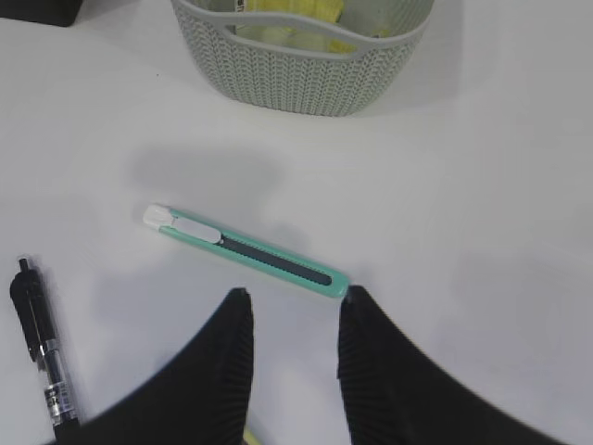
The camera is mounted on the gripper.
Prompt: Estimate how far the basket at (258, 73) sits to the left or right of the gripper tips.
Response: left: 1.8 cm

Prompt: how far forward along the gripper's pointing direction is the teal utility knife at (186, 227) relative to the finger tips
Response: ~14.3 cm

Prompt: The teal utility knife at (186, 227) sideways from the fingers: how far?
Response: left: 6.1 cm

Prompt: Along the line the hand is pointing, how far ahead of the fingertips does the basket at (258, 73) lie?
Response: ~17.8 cm

Prompt: Which direction along the image's vertical axis must the gripper shift to point at the basket at (258, 73)?
Response: up

